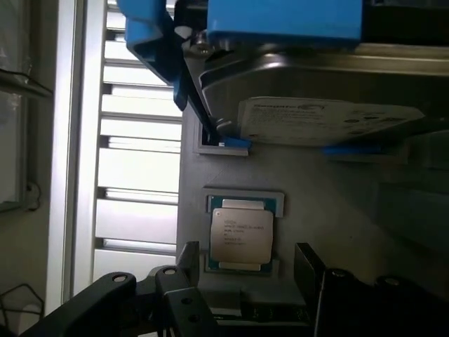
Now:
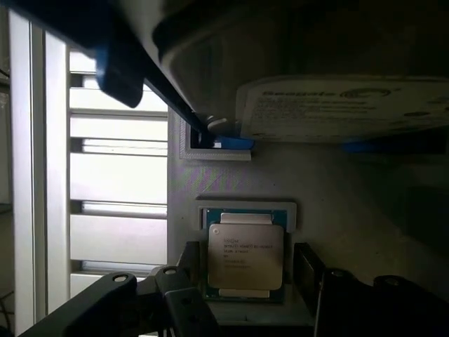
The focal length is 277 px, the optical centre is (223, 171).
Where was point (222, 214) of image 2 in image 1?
[224, 200]
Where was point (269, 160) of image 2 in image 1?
[263, 158]
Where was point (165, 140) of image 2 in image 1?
[179, 139]
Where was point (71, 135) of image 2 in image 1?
[101, 133]
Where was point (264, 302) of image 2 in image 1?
[256, 274]
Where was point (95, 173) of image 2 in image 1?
[119, 165]
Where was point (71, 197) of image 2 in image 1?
[99, 184]
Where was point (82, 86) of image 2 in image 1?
[111, 93]
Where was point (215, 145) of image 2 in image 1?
[220, 145]
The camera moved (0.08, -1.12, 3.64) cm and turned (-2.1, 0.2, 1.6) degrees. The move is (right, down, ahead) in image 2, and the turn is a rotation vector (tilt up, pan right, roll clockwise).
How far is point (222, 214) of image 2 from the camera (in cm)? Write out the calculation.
Same point in image 1: (224, 200)
Lens distortion: small
Corrected for the turn = (224, 200) rotated by (2.1, -0.2, -1.6) degrees = (224, 190)
Disparity in y = 190 − 214 = -24 px
Pixels from centre = 190 − 171 = 19 px
Depth = (focal length × move down − pixels from centre × move ahead) / disparity = (277 × (-1.12) − 19 × 3.64) / (-24) = (-310.24 − 69.16) / (-24) = -379.4 / (-24) = 15.8 cm
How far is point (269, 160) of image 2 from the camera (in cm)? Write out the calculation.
Same point in image 1: (263, 158)
Lens distortion: small
Corrected for the turn = (263, 158) rotated by (2.1, -0.2, -1.6) degrees = (262, 147)
Disparity in y = 147 − 160 = -13 px
Pixels from centre = 147 − 171 = -24 px
Depth = (focal length × move down − pixels from centre × move ahead) / disparity = (277 × (-1.12) − (-24) × 3.64) / (-13) = (-310.24 − (-87.36)) / (-13) = -222.88 / (-13) = 17.1 cm
